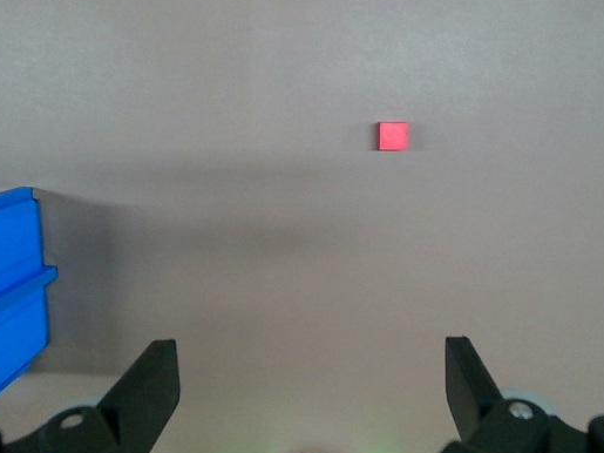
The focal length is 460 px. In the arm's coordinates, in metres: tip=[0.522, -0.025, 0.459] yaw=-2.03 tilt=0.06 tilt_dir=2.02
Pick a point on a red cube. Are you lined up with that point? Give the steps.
Red cube: at (392, 136)
Spot straight below the gripper: (343, 170)
Offset right in the picture: about 0.065 m
Offset up in the picture: about 0.048 m
Picture right, in the arm's axes = (cos(yaw), sin(yaw)) = (cos(-2.03), sin(-2.03)) = (-0.443, -0.896)
Picture up, in the arm's axes = (-sin(yaw), cos(yaw)) = (0.896, -0.443)
Move = offset right * picture right + offset up * picture up = 0.065 * (-0.443, -0.896) + 0.048 * (0.896, -0.443) = (0.014, -0.080) m
Target = tip + move = (0.522, -0.025) + (0.014, -0.080) = (0.536, -0.105) m
Length of the move = sqrt(0.014^2 + (-0.080)^2) = 0.081 m
Lined up (within 0.02 m)? 0.081 >= 0.02, so no
